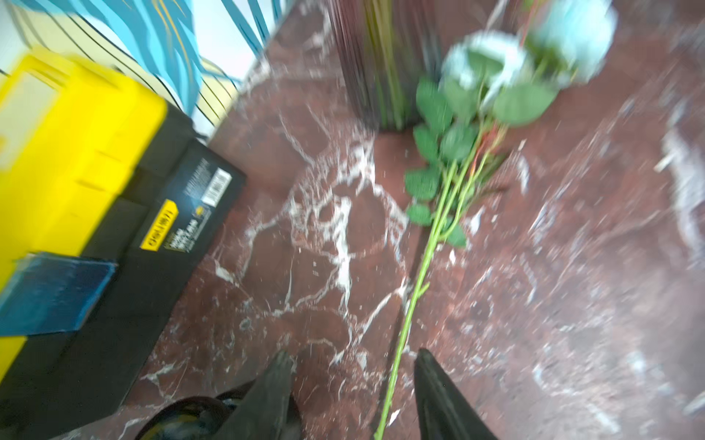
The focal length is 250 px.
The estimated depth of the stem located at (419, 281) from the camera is 22.6 cm.
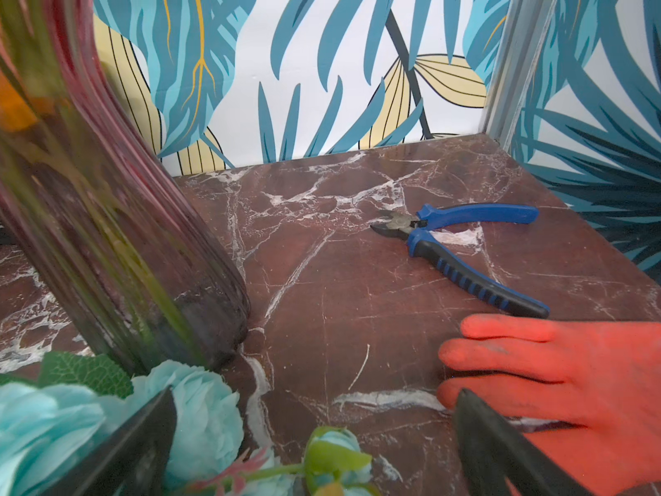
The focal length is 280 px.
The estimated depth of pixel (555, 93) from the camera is 35.4 cm.
